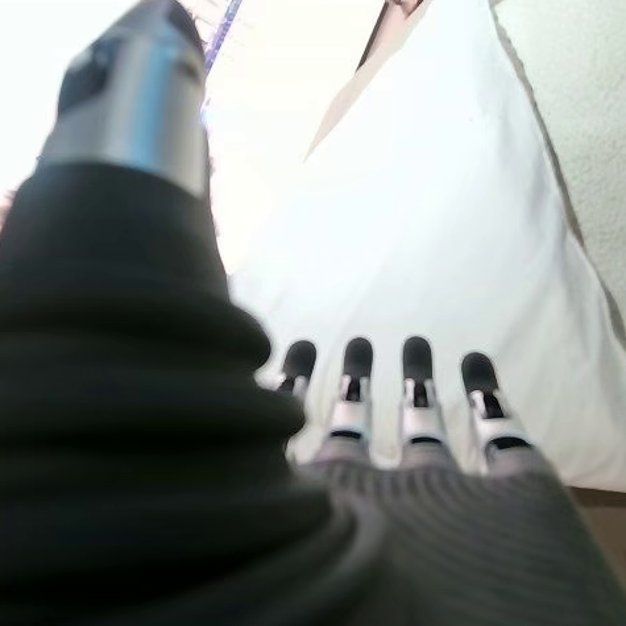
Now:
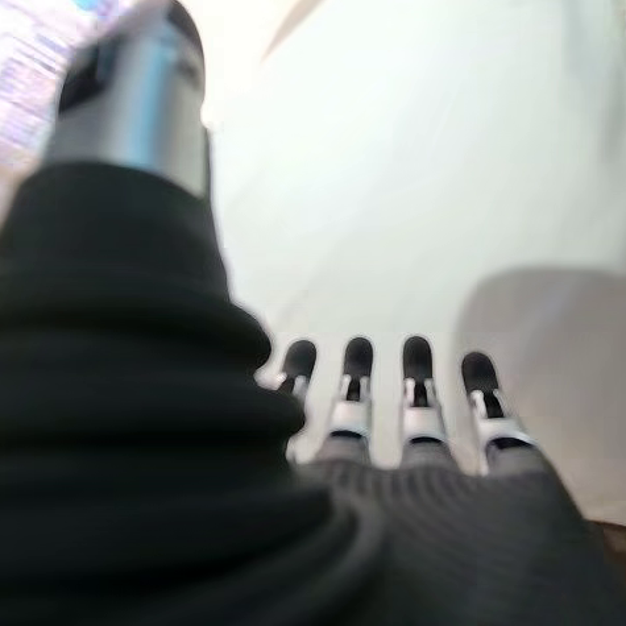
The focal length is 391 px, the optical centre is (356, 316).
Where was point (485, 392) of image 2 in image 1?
on the gripper
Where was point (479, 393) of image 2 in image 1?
on the gripper
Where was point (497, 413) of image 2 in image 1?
on the gripper
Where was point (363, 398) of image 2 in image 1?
on the gripper
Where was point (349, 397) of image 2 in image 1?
on the gripper
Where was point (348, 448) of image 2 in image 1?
on the gripper
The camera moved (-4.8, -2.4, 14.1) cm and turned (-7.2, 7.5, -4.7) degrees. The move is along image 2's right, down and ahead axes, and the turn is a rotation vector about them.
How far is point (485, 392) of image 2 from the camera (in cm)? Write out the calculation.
Match in image 1: it moves with the camera, so can't triangulate
Estimated depth ≈ 12.8 cm
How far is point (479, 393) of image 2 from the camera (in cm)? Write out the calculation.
Match in image 1: it moves with the camera, so can't triangulate
Estimated depth ≈ 12.9 cm
